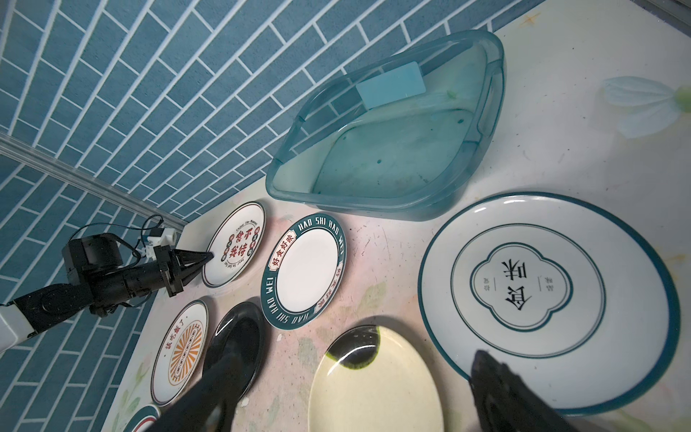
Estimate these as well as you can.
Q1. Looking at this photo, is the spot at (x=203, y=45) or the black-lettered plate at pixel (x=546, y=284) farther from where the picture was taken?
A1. spot at (x=203, y=45)

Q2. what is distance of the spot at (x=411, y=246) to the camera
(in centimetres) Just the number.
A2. 32.1

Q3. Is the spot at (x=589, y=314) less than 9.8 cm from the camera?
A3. no

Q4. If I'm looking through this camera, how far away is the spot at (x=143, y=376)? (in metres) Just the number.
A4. 0.569

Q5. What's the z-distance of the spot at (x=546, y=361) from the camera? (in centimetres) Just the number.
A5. 20.3

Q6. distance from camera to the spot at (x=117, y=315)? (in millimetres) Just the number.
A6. 689

